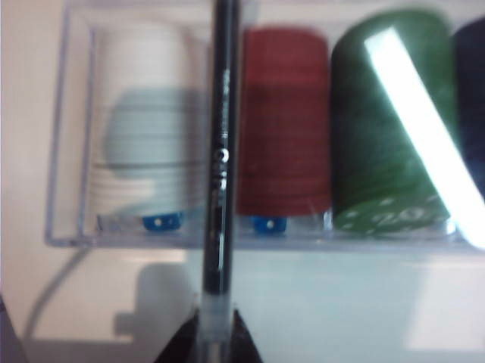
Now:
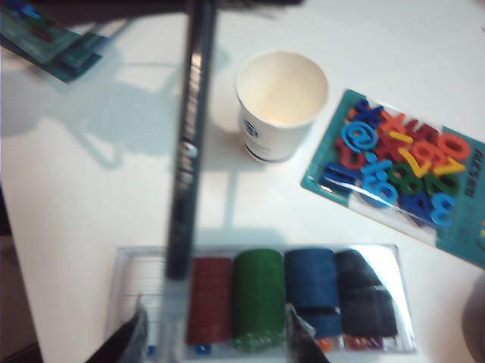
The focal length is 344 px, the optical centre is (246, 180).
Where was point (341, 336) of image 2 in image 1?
out of view
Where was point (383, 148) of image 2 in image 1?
out of view
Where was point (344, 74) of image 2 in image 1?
out of view
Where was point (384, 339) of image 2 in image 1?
out of view
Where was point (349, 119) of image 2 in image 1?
out of view
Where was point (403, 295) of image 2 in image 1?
out of view
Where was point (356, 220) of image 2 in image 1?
out of view
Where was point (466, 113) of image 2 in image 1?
out of view
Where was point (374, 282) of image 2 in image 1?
out of view
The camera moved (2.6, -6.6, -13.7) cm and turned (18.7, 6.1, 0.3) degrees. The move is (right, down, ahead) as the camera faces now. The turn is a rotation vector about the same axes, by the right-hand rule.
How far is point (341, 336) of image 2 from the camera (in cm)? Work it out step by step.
Same point in image 1: out of view, so can't triangulate
Depth ≈ 23.7 cm
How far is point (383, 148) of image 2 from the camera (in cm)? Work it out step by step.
Same point in image 1: out of view, so can't triangulate
Depth ≈ 32.7 cm
